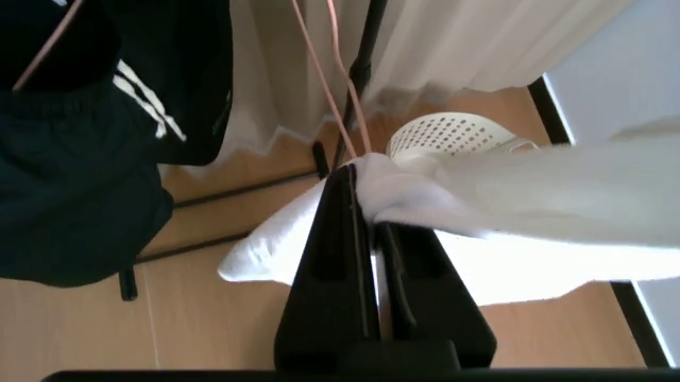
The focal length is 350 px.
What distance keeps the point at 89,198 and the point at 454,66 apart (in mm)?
1119

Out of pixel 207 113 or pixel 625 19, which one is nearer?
pixel 207 113

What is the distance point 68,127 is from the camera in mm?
336

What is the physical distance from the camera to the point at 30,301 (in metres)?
1.173

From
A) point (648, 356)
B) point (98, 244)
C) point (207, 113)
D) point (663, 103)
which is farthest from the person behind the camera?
point (648, 356)

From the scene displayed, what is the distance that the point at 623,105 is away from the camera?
1.161 m

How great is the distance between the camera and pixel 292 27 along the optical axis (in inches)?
31.57

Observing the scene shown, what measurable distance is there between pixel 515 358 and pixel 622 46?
111.0cm

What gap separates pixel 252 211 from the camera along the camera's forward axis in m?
1.290

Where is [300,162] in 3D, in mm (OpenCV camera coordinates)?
(-143, -109, 1374)

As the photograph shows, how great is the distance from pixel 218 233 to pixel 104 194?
2.660 ft

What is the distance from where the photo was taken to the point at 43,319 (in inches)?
45.67

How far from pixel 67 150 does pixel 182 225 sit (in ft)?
3.135

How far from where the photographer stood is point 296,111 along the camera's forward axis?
119.7 cm

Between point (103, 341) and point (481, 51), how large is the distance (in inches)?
62.00

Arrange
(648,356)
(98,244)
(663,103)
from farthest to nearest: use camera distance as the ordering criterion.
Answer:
(648,356), (663,103), (98,244)

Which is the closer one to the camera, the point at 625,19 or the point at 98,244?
the point at 98,244

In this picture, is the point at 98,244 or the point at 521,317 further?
the point at 521,317

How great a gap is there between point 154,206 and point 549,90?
1548 mm

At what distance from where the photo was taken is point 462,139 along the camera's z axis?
123.8 cm

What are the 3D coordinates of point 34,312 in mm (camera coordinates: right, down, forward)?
(-1010, 411, 1164)

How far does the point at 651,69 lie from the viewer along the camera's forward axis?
105.0 centimetres

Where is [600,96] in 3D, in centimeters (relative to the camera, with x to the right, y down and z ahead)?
(94.0, -33.6, 123.2)
